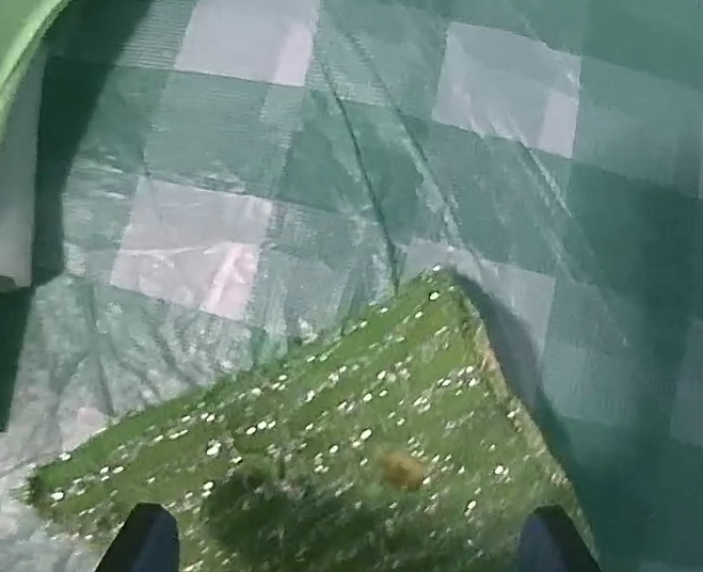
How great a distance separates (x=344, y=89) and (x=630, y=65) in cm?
7.4

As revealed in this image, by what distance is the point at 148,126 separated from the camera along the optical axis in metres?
0.160

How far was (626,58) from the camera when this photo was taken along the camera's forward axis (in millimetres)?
154

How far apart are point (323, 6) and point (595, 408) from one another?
12.0cm

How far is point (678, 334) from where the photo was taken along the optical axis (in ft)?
0.468

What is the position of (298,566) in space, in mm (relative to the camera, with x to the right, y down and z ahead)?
(-12, 62, 137)

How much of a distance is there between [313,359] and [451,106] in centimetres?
6.9

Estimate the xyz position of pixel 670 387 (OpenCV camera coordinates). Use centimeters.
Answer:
(7.5, 2.3, 14.1)

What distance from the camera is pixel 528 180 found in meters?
0.151

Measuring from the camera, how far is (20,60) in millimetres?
141

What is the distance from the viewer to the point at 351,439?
0.456 ft

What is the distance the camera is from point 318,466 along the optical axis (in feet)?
0.455

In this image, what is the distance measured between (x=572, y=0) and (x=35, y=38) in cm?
13.7

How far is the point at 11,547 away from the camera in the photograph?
0.475 ft

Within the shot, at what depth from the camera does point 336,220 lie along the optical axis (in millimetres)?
153

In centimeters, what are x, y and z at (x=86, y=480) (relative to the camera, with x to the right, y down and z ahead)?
(-6.2, 4.5, 14.1)

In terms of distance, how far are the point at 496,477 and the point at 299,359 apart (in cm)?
5.0

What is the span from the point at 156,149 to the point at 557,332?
10.7cm
